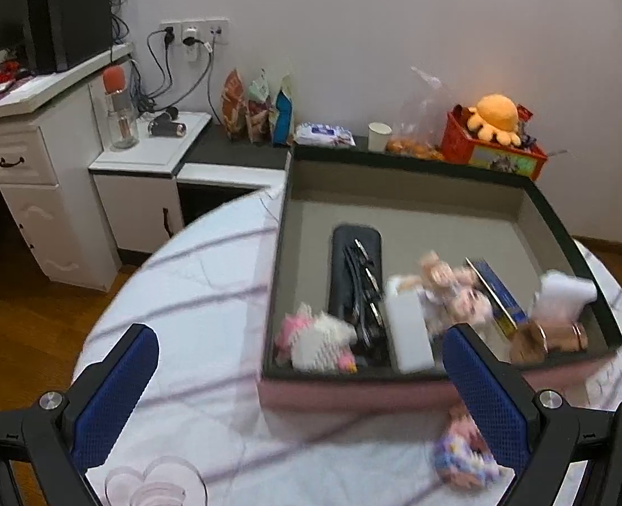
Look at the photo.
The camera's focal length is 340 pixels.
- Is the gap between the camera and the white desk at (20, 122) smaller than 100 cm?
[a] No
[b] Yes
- b
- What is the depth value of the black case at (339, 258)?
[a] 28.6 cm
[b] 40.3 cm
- a
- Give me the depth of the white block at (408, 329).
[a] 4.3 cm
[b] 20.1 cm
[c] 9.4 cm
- b
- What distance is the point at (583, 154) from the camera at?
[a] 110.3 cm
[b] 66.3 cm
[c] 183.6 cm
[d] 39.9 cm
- a
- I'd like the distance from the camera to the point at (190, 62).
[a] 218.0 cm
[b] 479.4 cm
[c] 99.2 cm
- c
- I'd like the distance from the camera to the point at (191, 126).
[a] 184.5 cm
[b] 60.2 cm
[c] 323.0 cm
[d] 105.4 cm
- d
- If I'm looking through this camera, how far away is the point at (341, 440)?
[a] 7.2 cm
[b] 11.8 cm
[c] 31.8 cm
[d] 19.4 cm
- d
